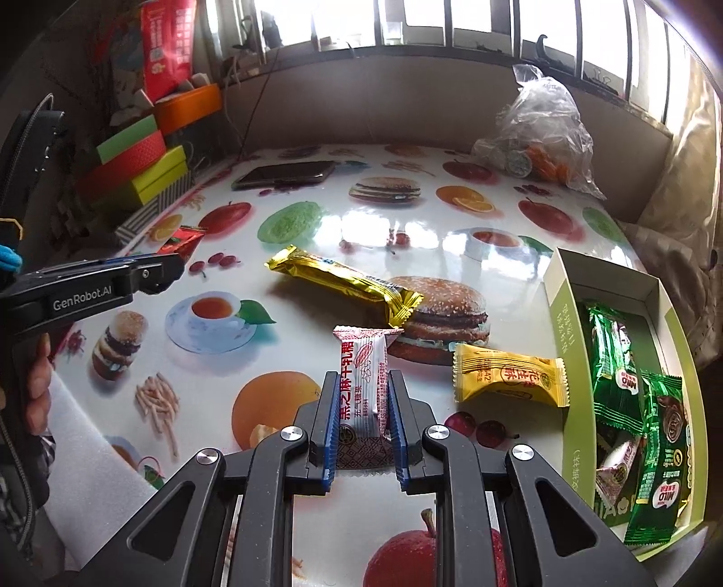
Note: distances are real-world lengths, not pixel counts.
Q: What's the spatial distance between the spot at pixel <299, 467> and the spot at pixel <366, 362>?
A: 5.5 cm
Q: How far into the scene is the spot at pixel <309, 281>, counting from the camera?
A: 23.7 cm
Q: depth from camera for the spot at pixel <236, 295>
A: 23.5 cm
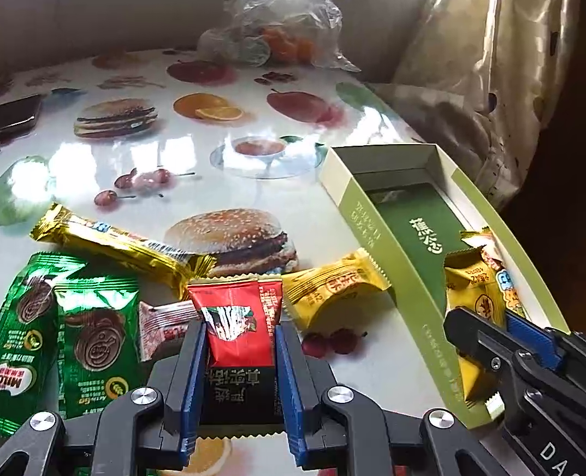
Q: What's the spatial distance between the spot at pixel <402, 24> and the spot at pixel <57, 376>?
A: 85.4 cm
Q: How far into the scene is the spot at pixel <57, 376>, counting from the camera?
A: 14.6 cm
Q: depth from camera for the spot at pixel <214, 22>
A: 48.9 cm
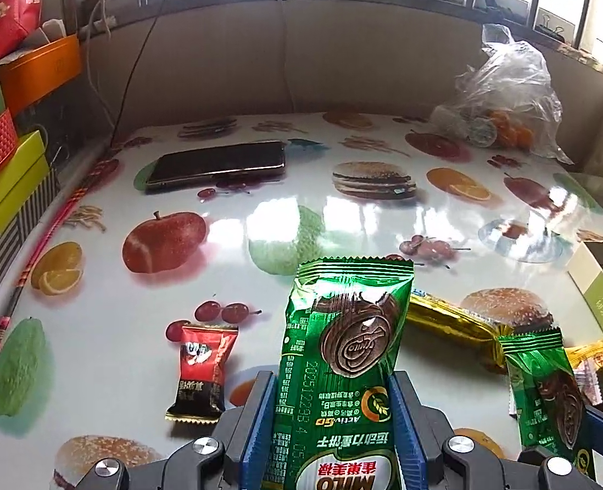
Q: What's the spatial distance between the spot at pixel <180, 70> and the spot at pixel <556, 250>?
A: 58.6 cm
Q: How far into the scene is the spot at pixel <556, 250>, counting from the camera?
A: 28.4 cm
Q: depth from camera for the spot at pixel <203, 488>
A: 6.0 cm
